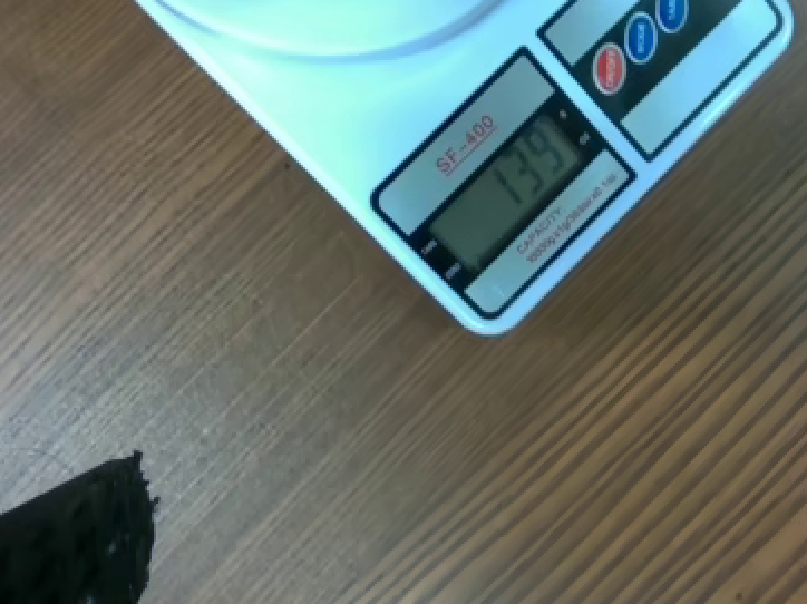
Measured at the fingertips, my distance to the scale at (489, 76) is 0.15 m.
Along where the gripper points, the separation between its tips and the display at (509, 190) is 0.14 m.
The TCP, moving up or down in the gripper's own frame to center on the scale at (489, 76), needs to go 0.02 m up.
